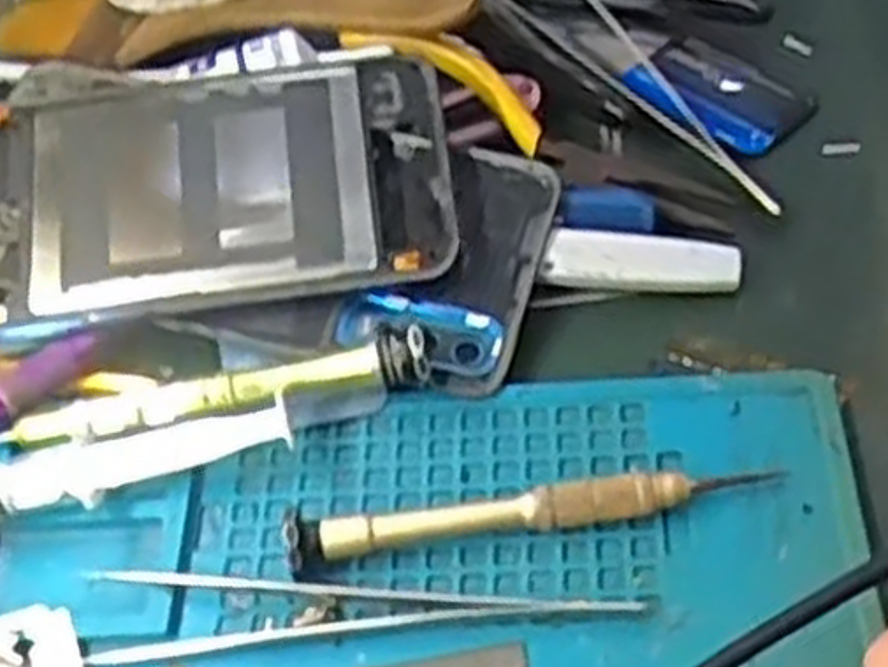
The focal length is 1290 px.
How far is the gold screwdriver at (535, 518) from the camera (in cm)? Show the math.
Edge pixels: (284, 541), (779, 477)
Real size across the view ≈ 11.6 cm
Apparent size = sqrt((779 - 284)^2 + (541 - 477)^2) = 499 px
Distance = focal length * real size / apparent size = 1290 * 11.6 / 499 = 30.0 cm
